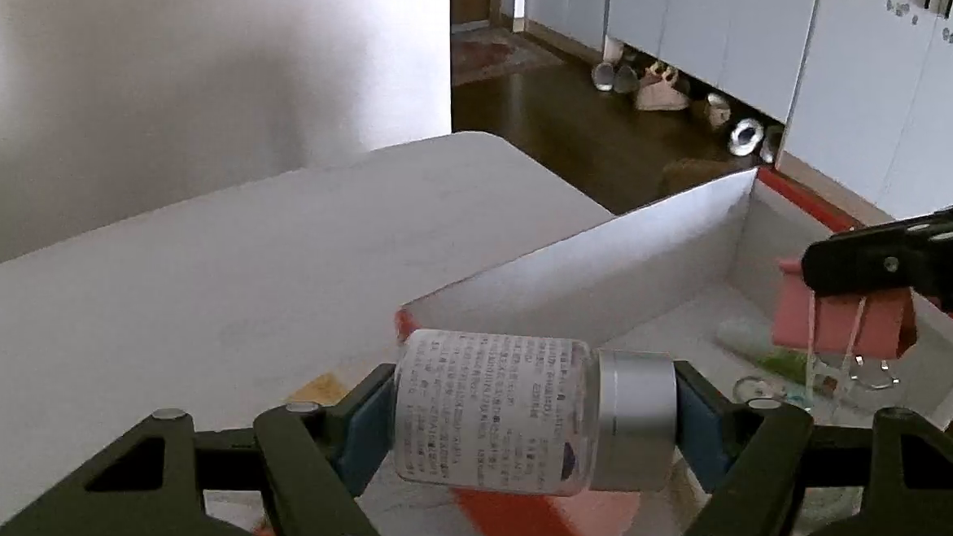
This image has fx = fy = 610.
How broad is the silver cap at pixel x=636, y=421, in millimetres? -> Approx. 15 mm.
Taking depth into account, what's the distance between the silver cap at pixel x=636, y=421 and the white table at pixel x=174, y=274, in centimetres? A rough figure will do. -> Approx. 43 cm.
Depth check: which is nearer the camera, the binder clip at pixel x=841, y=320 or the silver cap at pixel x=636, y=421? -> The silver cap.
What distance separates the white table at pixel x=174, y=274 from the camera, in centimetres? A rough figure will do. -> Approx. 41 cm.
